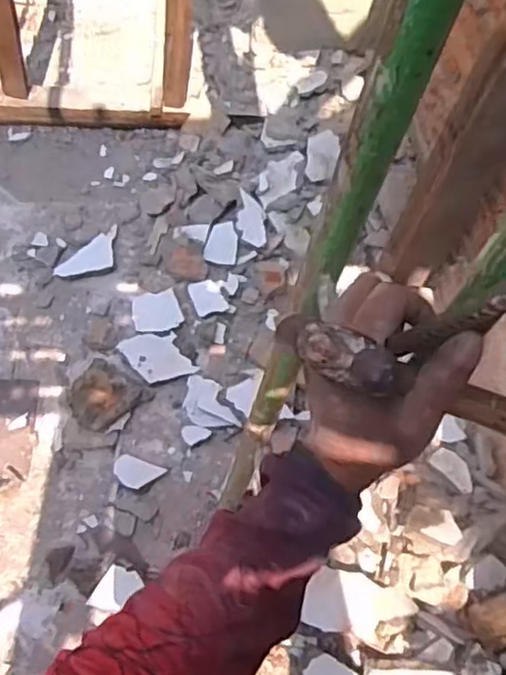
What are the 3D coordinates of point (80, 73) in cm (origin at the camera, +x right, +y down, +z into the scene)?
(-56.9, -87.0, 204.5)

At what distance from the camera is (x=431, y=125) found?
1784 millimetres

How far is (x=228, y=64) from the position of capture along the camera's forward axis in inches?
80.78

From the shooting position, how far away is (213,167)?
6.159 ft

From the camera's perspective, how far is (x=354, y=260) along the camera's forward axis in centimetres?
175.2

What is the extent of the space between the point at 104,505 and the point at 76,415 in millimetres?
207

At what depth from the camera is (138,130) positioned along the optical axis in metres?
1.94

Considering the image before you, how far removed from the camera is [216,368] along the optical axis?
1.59 meters

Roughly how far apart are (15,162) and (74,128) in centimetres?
22.6

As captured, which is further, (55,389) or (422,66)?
(55,389)

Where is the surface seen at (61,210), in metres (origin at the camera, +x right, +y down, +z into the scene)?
(-0.542, -0.361, 1.761)

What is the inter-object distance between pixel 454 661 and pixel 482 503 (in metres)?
0.31

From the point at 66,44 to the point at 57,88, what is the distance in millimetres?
313

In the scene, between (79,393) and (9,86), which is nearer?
(79,393)

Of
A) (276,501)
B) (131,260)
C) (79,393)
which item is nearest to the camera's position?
(276,501)

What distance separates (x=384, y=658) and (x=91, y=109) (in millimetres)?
1601

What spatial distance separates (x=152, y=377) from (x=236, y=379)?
20.1 centimetres

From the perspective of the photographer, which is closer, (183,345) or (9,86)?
(183,345)

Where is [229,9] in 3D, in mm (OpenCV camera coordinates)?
(-87, -1135, 2217)

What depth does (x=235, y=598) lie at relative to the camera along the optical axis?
412 mm

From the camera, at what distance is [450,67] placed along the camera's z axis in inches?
65.74

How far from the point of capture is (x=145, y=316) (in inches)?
64.02

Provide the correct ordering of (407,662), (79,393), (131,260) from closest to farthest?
(407,662) < (79,393) < (131,260)
